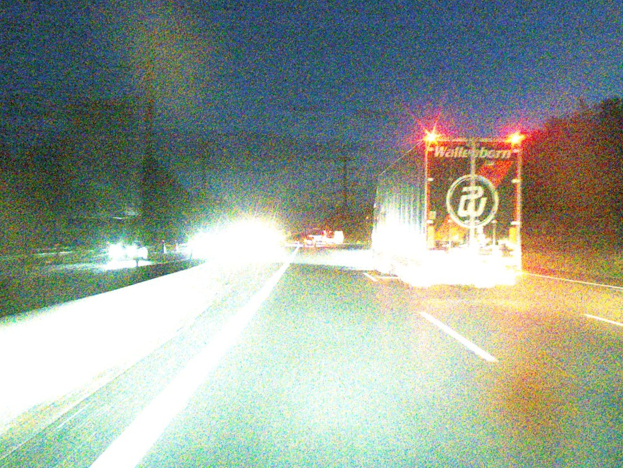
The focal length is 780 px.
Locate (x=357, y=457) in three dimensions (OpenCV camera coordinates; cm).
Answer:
(33, 151, 553)

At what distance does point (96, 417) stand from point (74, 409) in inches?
19.3

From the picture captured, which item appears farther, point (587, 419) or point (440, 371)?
point (440, 371)

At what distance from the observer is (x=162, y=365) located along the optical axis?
9.36 metres

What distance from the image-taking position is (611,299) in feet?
67.2

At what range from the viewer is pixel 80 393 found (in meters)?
7.60

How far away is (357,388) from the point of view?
7.98m

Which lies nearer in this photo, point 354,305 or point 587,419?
point 587,419

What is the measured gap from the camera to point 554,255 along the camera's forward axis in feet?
144

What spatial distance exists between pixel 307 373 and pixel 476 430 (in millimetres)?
2835

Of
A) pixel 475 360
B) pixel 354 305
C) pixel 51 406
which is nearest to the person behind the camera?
pixel 51 406

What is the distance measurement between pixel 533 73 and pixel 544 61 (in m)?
0.37

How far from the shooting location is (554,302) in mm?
19595

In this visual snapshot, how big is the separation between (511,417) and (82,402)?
3.89m

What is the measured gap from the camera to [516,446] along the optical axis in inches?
227

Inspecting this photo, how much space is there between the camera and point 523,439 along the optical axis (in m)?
6.04

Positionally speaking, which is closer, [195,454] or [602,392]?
[195,454]

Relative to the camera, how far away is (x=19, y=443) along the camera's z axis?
576cm

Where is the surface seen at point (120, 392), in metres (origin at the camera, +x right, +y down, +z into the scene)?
(-1.88, 1.48, 7.67)

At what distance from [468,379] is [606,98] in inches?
2442

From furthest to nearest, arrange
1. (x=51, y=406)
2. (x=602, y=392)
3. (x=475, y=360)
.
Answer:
(x=475, y=360) > (x=602, y=392) > (x=51, y=406)

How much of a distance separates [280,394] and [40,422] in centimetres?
231

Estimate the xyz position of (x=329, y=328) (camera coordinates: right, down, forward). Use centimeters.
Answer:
(31, 154, 1330)
